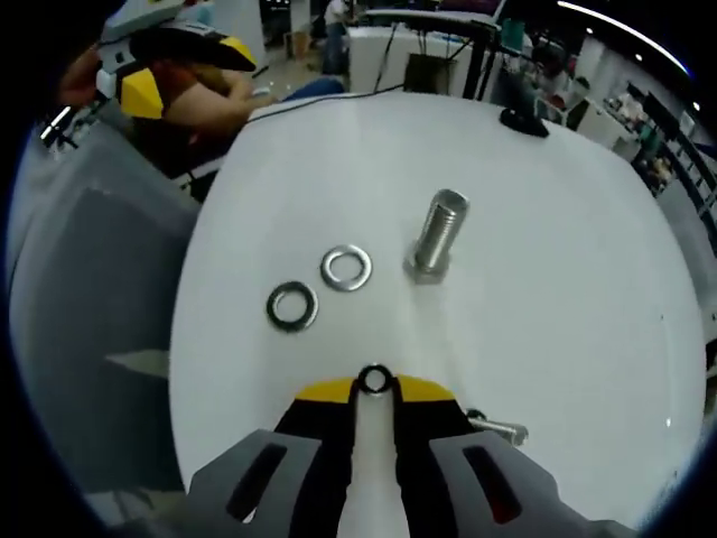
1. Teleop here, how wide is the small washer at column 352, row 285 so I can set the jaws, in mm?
35 millimeters
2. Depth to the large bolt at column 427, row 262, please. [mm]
145 millimeters
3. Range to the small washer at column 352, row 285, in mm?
158 millimeters
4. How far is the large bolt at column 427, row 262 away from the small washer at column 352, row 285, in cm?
5.1 centimeters
